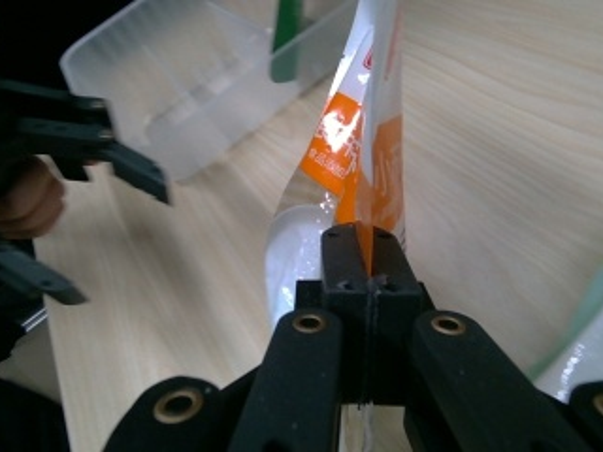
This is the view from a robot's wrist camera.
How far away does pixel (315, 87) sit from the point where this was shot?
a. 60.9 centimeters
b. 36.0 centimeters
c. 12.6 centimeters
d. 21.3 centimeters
b
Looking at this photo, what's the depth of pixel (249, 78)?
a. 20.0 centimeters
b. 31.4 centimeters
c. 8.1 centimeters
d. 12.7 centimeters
b
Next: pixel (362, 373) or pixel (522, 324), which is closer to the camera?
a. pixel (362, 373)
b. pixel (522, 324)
a
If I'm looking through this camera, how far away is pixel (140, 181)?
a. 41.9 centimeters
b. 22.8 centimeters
b
